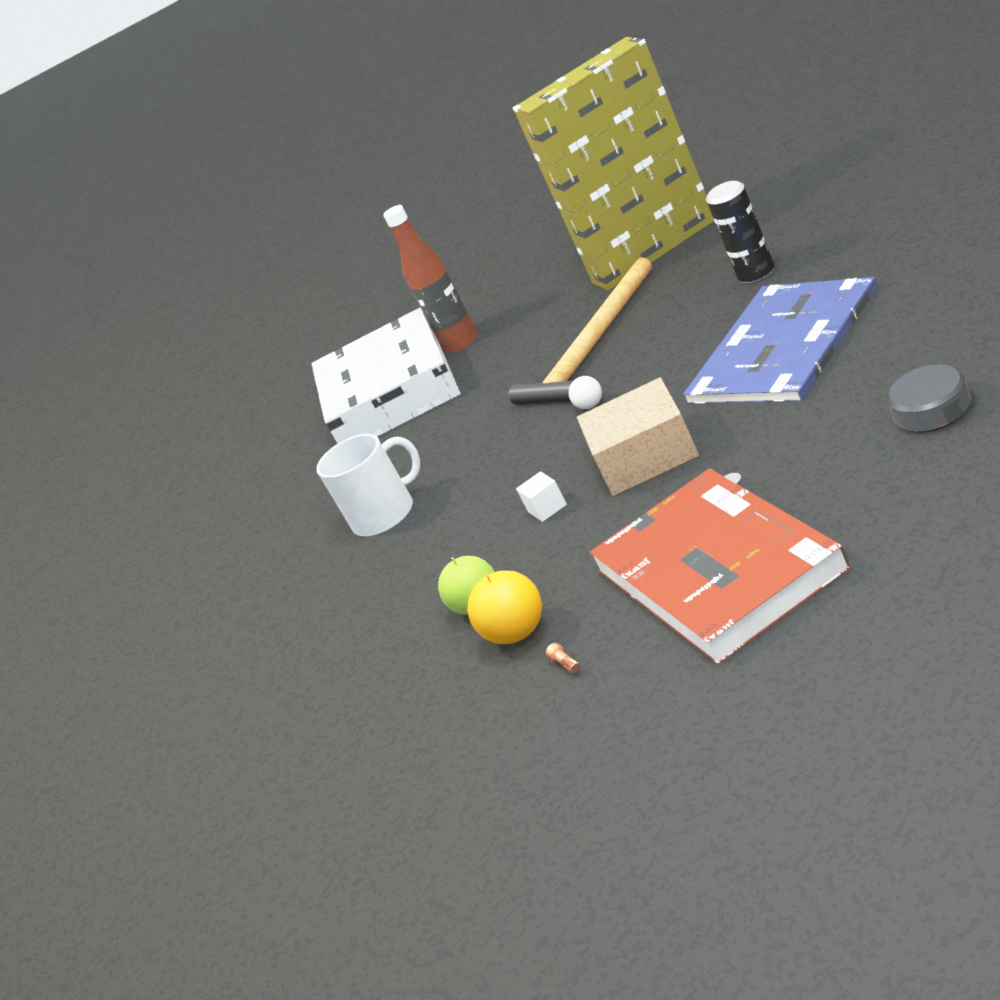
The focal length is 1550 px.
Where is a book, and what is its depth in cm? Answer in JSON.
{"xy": [719, 563], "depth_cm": 159.9}
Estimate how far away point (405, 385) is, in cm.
220.6
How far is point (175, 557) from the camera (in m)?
2.202
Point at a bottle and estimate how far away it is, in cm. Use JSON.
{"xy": [431, 286], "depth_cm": 229.3}
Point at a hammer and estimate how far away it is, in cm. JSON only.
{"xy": [582, 344], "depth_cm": 214.2}
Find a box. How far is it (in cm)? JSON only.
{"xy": [384, 379], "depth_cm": 223.5}
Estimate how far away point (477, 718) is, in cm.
161.5
